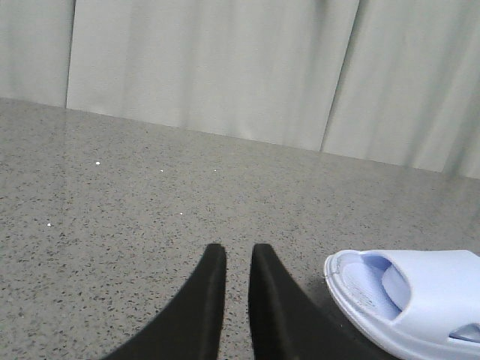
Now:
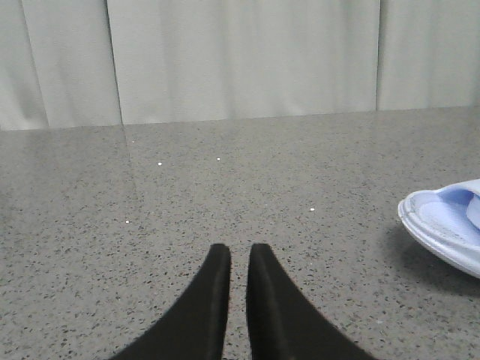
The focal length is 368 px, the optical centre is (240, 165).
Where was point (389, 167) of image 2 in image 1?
[322, 214]
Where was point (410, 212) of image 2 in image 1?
[335, 273]
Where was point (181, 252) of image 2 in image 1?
[102, 271]
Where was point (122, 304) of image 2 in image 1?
[24, 323]
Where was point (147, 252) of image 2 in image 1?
[64, 265]
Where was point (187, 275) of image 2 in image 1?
[103, 300]
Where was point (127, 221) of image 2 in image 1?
[49, 224]
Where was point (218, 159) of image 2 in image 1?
[161, 171]
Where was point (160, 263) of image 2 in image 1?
[75, 281]
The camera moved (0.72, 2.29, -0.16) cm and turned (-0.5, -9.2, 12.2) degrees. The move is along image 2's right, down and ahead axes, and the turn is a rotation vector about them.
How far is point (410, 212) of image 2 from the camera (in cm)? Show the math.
Same point in image 1: (335, 273)
Lens distortion: small
With the camera's turn undone = (335, 273) rotated by (0.5, 9.2, -12.2) degrees = (423, 246)
Disparity in y = 246 - 212 = 34 px
Pixels from centre = 246 - 165 = 81 px
Depth = (focal length * move down - pixels from centre * move ahead) / disparity = (368 * 2.29 - 81 * (-0.16)) / 34 = (842.72 - (-12.96)) / 34 = 855.68 / 34 = 25.2 cm
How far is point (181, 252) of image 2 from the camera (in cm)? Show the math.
Same point in image 1: (102, 271)
Lens distortion: small
With the camera's turn undone = (102, 271) rotated by (0.5, 9.2, -12.2) degrees = (190, 283)
Disparity in y = 283 - 252 = 31 px
Pixels from centre = 283 - 165 = 118 px
Depth = (focal length * move down - pixels from centre * move ahead) / disparity = (368 * 2.29 - 118 * (-0.16)) / 31 = (842.72 - (-18.88)) / 31 = 861.6 / 31 = 27.8 cm
